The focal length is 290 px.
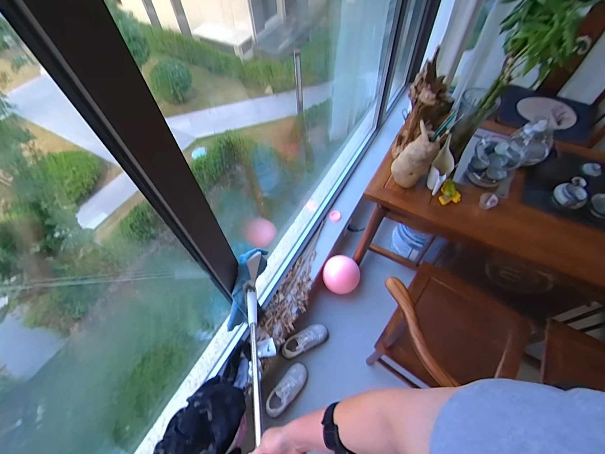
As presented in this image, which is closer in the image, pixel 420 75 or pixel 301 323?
pixel 420 75

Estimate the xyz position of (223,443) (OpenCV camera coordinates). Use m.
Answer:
(-0.264, 0.717, 0.956)

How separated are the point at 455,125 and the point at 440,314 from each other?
73.5 cm

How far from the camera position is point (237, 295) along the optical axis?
97.5cm

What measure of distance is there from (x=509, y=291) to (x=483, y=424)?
1360 mm

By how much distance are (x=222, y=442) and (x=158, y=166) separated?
936 millimetres

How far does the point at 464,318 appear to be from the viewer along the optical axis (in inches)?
44.71

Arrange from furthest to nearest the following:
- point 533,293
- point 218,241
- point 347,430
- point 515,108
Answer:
point 515,108 > point 533,293 > point 218,241 > point 347,430

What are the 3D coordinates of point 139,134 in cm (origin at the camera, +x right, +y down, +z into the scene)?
(-25.9, -14.7, 45.6)

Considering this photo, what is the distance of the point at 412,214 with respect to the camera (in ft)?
3.386

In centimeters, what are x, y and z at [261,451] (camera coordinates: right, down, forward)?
(-8.0, 43.9, 56.3)

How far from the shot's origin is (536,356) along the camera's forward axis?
124.4cm

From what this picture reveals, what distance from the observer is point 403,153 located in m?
1.017

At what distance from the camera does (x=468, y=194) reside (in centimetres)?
103.3

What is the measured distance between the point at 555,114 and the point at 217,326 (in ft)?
6.500

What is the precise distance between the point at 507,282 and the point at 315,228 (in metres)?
0.912

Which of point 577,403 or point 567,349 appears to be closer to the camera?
point 577,403

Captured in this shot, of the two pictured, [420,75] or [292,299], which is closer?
[420,75]

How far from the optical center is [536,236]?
0.960m

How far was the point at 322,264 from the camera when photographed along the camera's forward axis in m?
1.526

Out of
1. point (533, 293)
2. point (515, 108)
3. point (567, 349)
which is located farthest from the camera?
point (515, 108)

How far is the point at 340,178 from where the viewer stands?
1.849m

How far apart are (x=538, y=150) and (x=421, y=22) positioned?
4.221 ft
